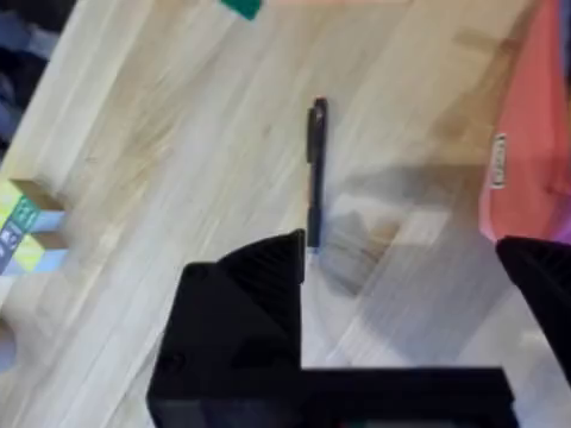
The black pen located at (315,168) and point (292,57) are 10 cm apart.
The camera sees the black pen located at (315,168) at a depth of 37 cm.
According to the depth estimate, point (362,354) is 36 cm from the camera.
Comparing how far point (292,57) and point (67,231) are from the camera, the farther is point (67,231).
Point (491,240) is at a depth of 33 cm.
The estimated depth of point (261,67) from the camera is 40 cm.
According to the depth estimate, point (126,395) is 44 cm from the camera.
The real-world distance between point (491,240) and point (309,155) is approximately 16 cm.
